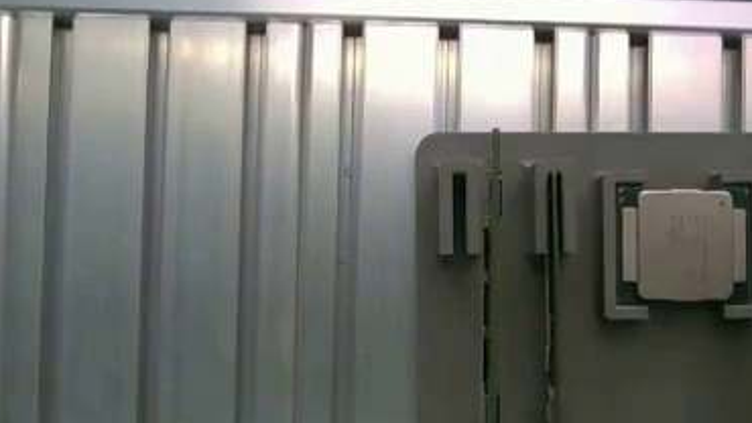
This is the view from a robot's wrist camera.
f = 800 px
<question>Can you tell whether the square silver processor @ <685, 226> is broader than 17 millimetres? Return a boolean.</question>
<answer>true</answer>
